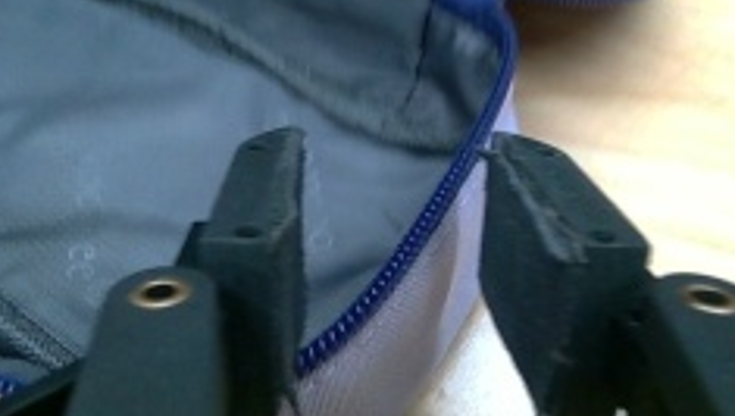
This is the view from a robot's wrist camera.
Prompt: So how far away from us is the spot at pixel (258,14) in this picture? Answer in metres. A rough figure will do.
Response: I'd say 0.18 metres.

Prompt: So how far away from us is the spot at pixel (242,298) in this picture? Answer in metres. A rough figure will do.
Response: I'd say 0.07 metres.

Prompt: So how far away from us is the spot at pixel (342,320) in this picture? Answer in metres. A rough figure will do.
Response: I'd say 0.09 metres.

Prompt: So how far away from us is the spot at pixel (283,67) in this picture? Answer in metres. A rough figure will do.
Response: I'd say 0.18 metres.

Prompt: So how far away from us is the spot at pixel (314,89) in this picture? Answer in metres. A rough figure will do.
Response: I'd say 0.17 metres.

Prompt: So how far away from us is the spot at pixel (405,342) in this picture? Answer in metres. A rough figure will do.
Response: I'd say 0.11 metres.

